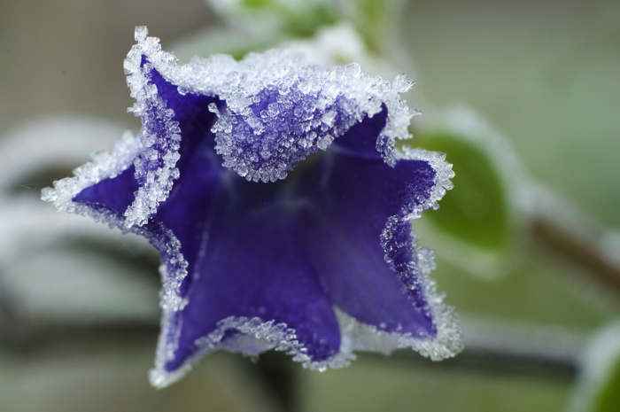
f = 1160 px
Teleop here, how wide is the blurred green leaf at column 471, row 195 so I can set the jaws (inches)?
0.4 in.
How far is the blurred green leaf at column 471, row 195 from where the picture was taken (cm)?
12.3 cm.
